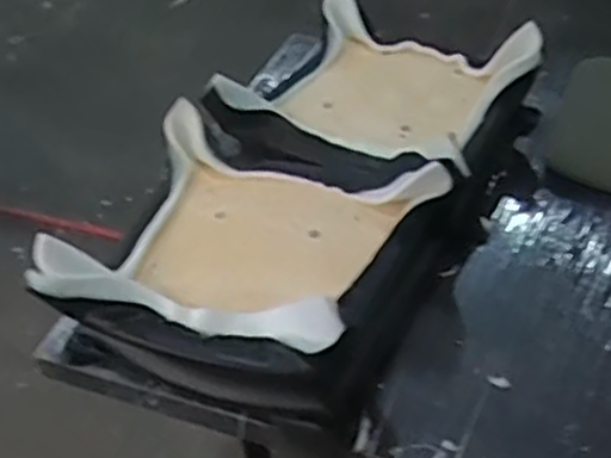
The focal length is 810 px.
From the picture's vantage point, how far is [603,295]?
1.277 meters

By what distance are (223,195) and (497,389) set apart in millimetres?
560

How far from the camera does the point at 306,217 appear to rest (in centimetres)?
132.6

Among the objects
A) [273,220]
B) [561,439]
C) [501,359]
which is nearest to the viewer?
[561,439]

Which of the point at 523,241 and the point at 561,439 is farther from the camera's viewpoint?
the point at 523,241

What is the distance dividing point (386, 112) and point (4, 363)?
1.396 metres

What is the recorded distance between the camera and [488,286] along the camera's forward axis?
1.313 metres

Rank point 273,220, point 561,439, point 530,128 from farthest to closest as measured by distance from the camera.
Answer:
point 530,128, point 273,220, point 561,439

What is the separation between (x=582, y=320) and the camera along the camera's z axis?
1254 millimetres

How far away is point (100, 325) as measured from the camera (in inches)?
47.82

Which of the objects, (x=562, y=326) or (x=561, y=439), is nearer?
(x=561, y=439)

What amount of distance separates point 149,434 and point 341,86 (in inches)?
47.16

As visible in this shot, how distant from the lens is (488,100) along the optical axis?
61.19 inches

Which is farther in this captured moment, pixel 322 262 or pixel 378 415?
pixel 322 262

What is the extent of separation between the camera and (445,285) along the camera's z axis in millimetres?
1343

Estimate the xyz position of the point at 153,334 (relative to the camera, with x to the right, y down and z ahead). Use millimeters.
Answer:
(-226, 157, 1199)

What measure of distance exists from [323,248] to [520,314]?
1.080 ft

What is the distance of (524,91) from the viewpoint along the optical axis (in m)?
1.728

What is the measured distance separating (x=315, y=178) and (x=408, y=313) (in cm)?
30.6

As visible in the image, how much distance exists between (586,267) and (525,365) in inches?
9.17

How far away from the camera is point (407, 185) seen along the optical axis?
130.1 cm

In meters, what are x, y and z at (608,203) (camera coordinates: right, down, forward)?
(0.560, -0.048, 1.485)

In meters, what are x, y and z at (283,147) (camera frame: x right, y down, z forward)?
(-0.040, -0.150, 1.479)
